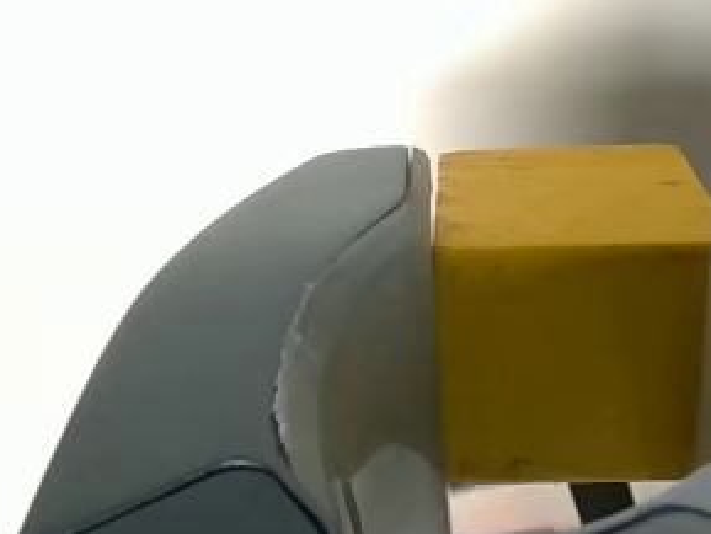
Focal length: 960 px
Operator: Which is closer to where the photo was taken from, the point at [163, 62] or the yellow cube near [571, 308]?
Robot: the yellow cube near [571, 308]
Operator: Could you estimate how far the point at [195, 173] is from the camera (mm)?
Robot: about 260mm
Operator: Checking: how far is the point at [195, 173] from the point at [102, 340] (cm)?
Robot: about 6.4cm
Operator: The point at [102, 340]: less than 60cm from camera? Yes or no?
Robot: yes
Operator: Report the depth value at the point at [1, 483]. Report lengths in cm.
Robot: about 32.1cm
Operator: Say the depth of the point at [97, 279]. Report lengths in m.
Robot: about 0.279m
